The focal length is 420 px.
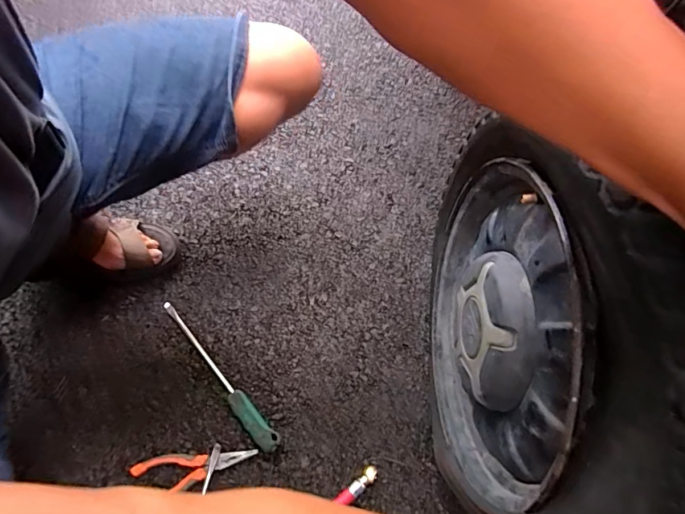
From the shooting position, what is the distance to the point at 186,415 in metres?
0.57

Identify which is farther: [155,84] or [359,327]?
[359,327]

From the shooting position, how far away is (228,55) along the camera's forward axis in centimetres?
46.1

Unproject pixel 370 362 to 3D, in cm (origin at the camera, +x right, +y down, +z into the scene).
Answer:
(4.2, 15.9, 62.8)

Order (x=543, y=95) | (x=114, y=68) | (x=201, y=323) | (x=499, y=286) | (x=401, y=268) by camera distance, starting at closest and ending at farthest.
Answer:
(x=543, y=95), (x=499, y=286), (x=114, y=68), (x=201, y=323), (x=401, y=268)

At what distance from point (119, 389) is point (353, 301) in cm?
36.2

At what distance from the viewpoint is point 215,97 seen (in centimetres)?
47.5

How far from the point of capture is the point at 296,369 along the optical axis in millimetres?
616

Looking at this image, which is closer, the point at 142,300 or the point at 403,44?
the point at 403,44

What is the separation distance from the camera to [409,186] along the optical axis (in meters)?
0.79

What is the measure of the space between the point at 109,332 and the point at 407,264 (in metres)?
0.48

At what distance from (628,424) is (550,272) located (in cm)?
12.0

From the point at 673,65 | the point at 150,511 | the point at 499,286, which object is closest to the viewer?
the point at 673,65

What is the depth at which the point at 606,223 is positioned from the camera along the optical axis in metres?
0.25

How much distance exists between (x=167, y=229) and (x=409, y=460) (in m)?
0.52

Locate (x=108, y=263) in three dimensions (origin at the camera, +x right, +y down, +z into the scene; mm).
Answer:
(-347, 10, 618)

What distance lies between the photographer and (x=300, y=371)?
615 mm

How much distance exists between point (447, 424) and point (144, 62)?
537mm

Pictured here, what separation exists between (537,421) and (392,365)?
0.31m

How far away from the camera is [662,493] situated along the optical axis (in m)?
0.22

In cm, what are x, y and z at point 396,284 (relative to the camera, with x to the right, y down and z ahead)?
(9.0, 4.6, 69.2)

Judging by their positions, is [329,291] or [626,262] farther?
[329,291]

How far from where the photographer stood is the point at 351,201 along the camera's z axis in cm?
76.5
